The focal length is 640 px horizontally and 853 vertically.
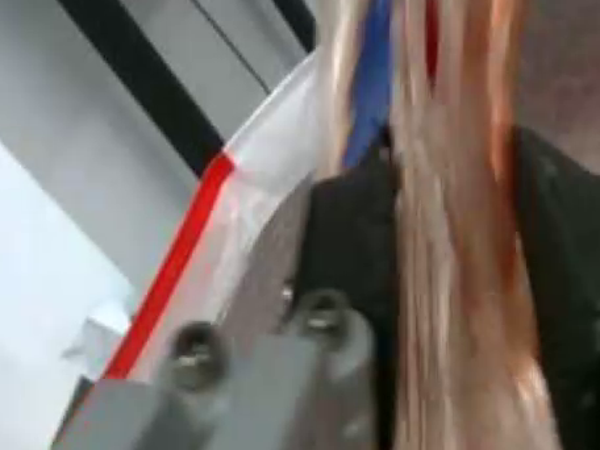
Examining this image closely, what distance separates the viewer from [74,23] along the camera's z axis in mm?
927

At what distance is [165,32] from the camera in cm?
108.0

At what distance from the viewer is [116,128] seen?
936mm

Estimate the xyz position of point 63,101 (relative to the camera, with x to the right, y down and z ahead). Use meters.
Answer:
(-0.300, -0.121, 0.879)

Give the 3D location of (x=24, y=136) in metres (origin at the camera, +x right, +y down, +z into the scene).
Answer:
(-0.322, -0.081, 0.816)

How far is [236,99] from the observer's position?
1.186 metres

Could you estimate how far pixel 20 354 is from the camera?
93.9 centimetres

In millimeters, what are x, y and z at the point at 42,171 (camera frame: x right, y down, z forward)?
(-302, -50, 820)

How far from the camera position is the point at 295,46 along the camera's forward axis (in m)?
1.442

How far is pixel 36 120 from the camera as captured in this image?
2.749 ft

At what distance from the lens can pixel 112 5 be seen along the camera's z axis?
33.35 inches

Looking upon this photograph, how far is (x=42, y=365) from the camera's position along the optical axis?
0.946 meters
